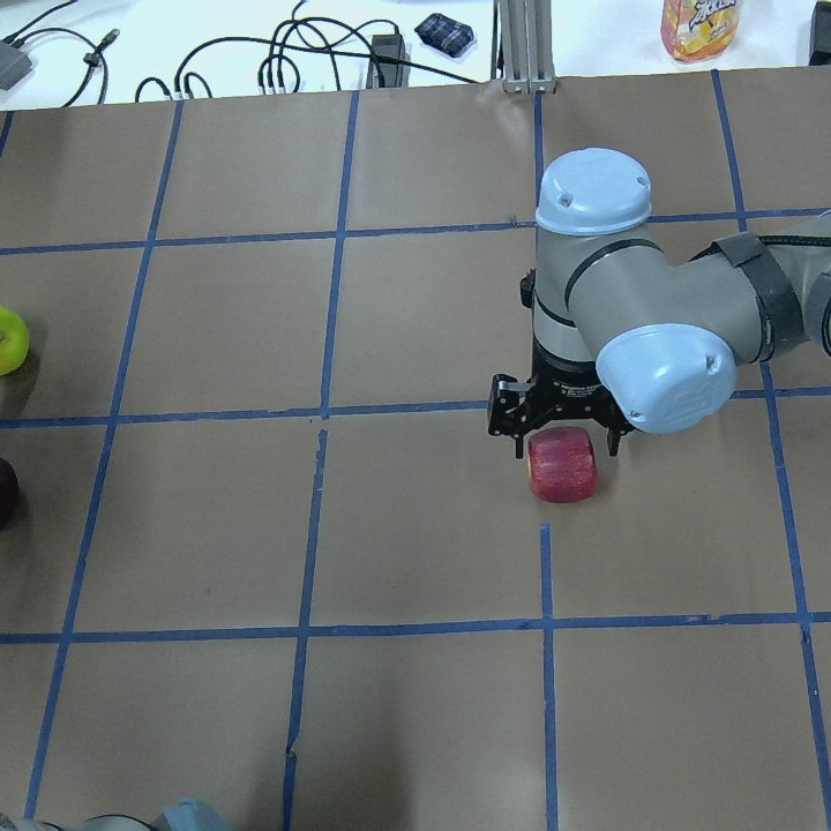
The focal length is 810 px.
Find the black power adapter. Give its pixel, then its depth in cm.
(828, 21), 117.6 cm
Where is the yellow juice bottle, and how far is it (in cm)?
(691, 30), 114.3 cm
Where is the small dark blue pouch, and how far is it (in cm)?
(451, 37), 120.3 cm
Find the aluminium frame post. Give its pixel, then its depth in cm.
(524, 27), 97.3 cm
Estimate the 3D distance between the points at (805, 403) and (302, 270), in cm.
60.4
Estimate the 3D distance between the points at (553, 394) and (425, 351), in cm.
28.5
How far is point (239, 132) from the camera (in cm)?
107.9
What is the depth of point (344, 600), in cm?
80.4
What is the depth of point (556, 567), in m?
0.806
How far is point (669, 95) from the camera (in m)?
1.052
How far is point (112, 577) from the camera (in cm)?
82.9
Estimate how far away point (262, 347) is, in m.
0.937
